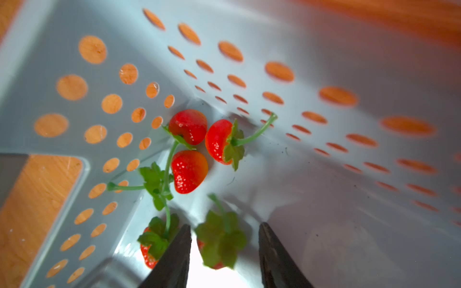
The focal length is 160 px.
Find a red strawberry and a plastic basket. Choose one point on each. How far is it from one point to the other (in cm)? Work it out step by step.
Red strawberry: at (189, 164), depth ~ 10.1 cm
Plastic basket: at (349, 178), depth ~ 9.4 cm
Offset in the image plane ~ 9.5 cm
Depth offset = 10.1 - 9.4 = 0.7 cm
Distance = sqrt(offset in the image plane**2 + depth offset**2) = sqrt(9.5**2 + 0.7**2) = 9.5 cm
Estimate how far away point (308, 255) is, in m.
0.10
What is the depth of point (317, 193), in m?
0.10
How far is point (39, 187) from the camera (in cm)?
15.4
